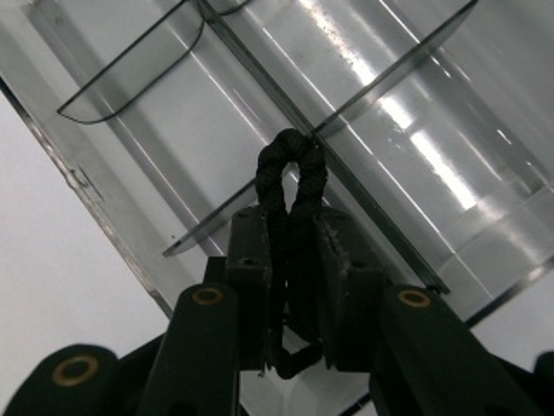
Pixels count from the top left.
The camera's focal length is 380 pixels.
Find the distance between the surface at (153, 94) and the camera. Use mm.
about 140 mm
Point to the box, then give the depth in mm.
(404, 130), 134 mm
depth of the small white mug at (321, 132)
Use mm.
The camera can't see the small white mug from here.
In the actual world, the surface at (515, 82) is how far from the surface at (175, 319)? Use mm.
about 135 mm
